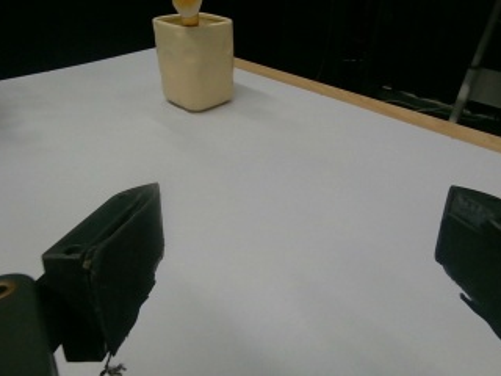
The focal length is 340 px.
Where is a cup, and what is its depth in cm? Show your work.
Pixel: (194, 60)
Edges: (192, 27), (192, 110)
Apparent span = 110 - 27 = 83 px
Physical span ≈ 10.3 cm
Depth = focal length × physical span / apparent span = 340 × 10.3 / 83 = 42.2 cm
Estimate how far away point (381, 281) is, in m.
0.25
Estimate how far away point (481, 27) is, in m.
1.79
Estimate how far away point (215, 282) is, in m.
0.24
